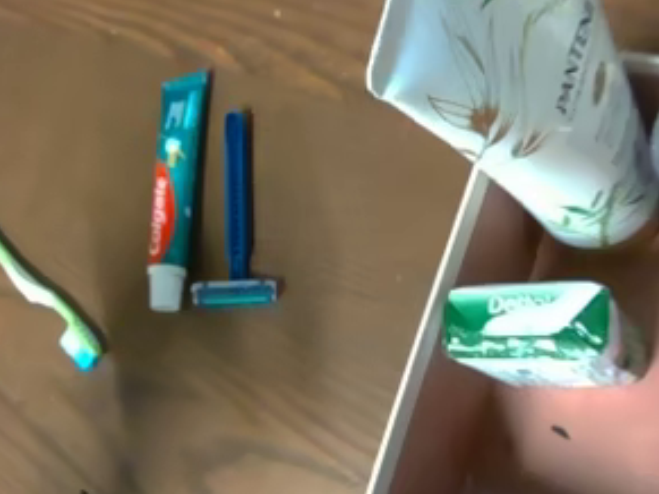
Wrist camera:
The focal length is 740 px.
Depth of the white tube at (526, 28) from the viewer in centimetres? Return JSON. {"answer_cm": 17.5}
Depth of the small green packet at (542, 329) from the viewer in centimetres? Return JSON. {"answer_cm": 23.0}
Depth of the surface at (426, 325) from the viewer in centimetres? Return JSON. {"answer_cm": 25.2}
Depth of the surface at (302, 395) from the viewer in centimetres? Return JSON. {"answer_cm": 37.3}
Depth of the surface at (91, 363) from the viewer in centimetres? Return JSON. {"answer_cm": 44.2}
